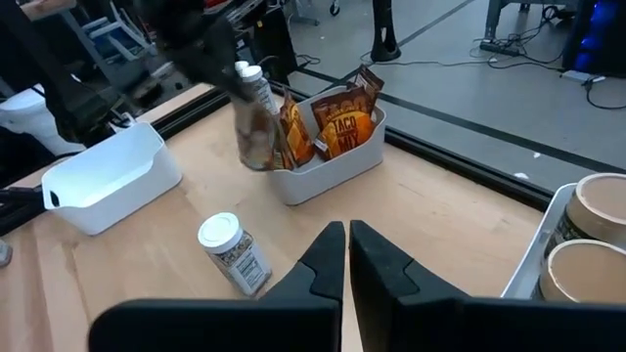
- How wide does the white-capped jar at pixel (231, 247) measure?
- 47 mm
- From where this photo was taken, how far away is the white tray at pixel (522, 284)?
- 257 mm
